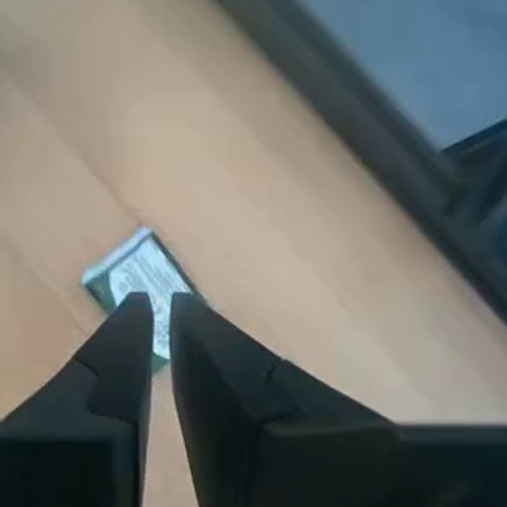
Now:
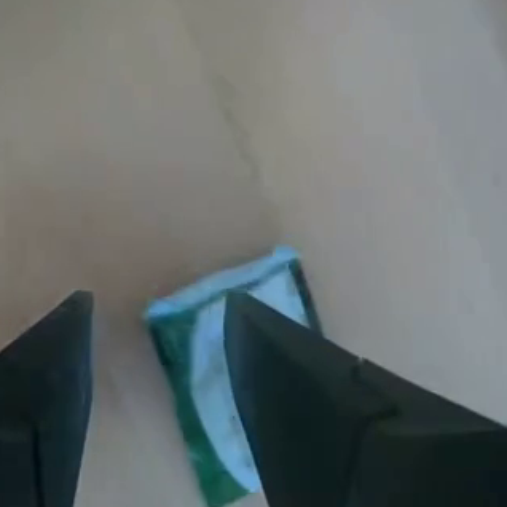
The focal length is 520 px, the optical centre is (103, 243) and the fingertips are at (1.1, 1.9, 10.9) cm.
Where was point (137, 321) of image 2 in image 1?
[79, 284]
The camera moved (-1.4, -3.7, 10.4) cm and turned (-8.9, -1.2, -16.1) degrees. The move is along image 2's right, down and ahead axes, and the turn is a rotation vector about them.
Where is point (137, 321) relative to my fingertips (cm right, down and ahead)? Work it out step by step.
Same point in image 1: (79, 284)
Lens distortion: small
With the camera's turn undone = (79, 284) rotated by (8.9, 1.2, 16.1) degrees = (91, 197)
Shift in y = 197 - 321 = -124 px
Pixels from centre = 197 - 243 = -46 px
Depth = (focal length × move down - pixels from centre × move ahead) / shift = (520 × (-3.7) - (-46) × 10.4) / (-124) = (-1924 - (-478.4)) / (-124) = -1445.6 / (-124) = 11.7 cm
Right of the camera = (x - centre x) × depth / focal length = (137 - 103) × 11.7 / 520 = 0.8 cm
Down from the camera = (y - centre y) × depth / focal length = (321 - 243) × 11.7 / 520 = 1.8 cm
From the fingertips = (right, down, depth) - fingertips = (0.8, 1.8, 11.7) - (1.1, 1.9, 10.9) = (-0.3, -0.1, 0.8) cm
Between the fingers? maybe
